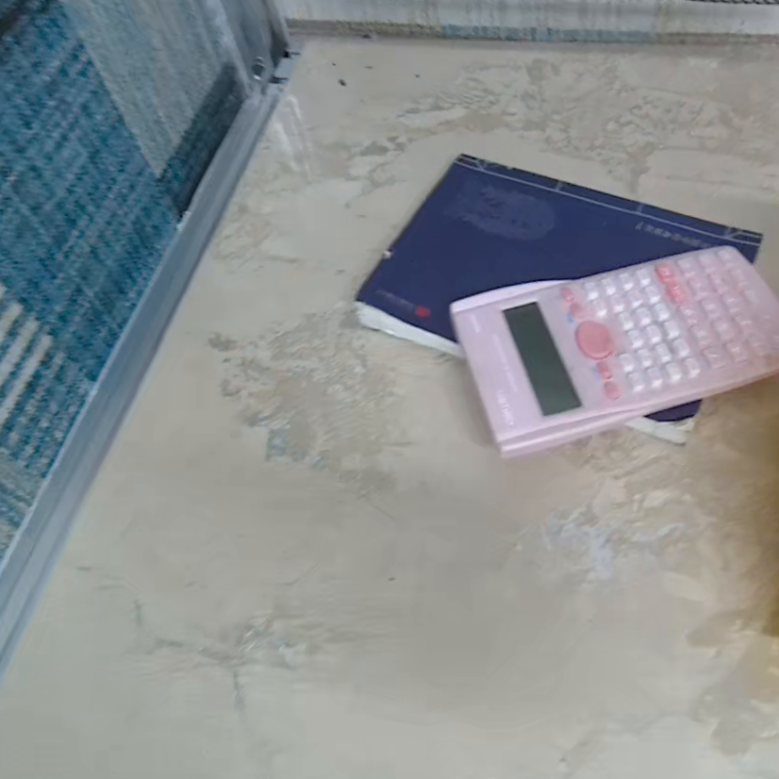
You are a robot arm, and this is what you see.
### If the camera pans right, will the pink calculator drift toward the middle of the frame?
yes

### If the camera pans steadily, which direction, left or right, keeps the pink calculator in view the longest?
right

